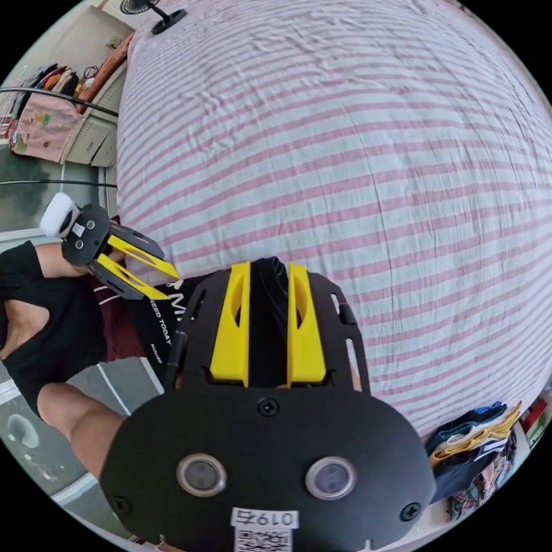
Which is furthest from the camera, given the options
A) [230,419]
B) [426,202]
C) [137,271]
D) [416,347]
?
[137,271]

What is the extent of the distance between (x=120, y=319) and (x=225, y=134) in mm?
658

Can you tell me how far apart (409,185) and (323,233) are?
0.506 ft

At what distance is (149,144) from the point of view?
0.30 metres

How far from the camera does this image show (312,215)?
9.69 inches

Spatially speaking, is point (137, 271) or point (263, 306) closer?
point (263, 306)

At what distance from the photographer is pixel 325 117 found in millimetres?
213

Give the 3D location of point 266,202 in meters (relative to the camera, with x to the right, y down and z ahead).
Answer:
(-0.014, -0.112, 0.260)

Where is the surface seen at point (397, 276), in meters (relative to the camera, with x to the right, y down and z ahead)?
(0.179, 0.002, 0.232)

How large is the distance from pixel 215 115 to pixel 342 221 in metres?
0.32

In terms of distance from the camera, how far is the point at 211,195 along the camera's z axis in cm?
28.5

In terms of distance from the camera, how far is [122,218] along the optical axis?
13.90 inches

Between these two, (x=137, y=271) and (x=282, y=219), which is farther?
(x=137, y=271)

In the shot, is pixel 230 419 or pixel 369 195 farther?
pixel 369 195

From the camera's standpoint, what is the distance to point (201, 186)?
0.29 meters

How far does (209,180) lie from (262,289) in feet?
0.71

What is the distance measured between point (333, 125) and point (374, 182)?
0.11 m

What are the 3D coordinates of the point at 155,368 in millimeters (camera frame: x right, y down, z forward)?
(-321, 254, 385)

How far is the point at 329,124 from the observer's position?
21.4 cm

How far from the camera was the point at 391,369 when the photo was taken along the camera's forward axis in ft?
0.84

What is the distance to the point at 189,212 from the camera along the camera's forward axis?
301mm

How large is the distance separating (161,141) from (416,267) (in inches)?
22.17

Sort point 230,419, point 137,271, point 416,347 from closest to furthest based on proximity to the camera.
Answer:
point 230,419 < point 416,347 < point 137,271
